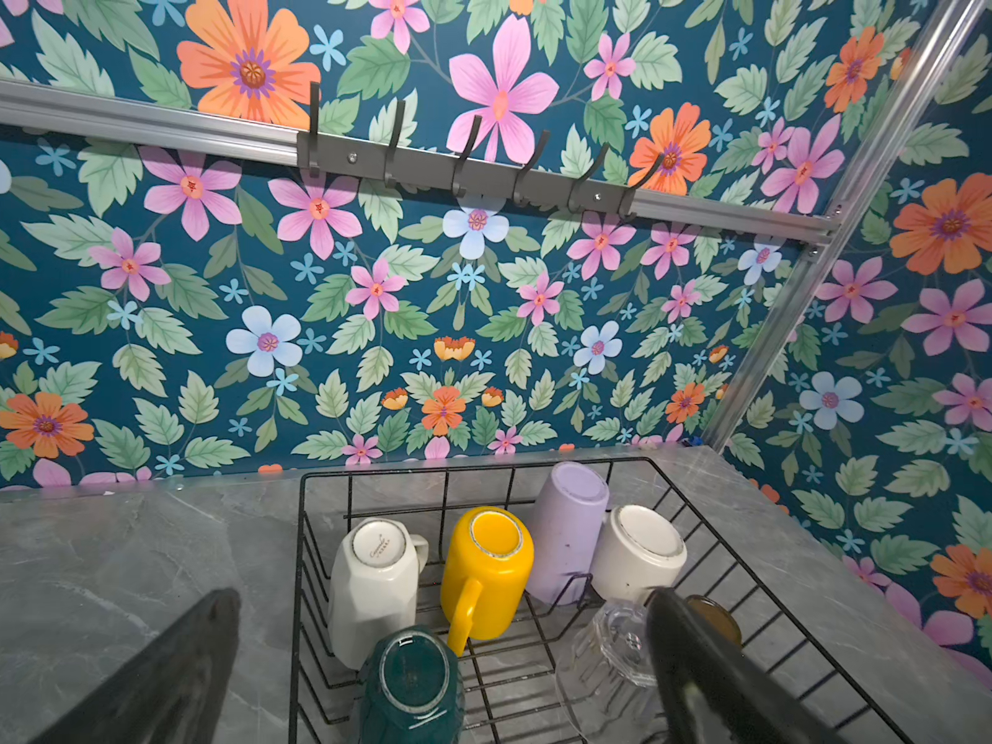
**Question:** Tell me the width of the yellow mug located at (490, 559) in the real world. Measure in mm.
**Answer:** Somewhere near 76 millimetres.

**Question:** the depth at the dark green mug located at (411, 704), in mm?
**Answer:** That's 261 millimetres.

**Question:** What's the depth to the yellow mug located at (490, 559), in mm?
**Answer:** Maybe 375 millimetres.

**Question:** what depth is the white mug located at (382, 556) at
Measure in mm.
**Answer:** The white mug located at (382, 556) sits about 349 millimetres away.

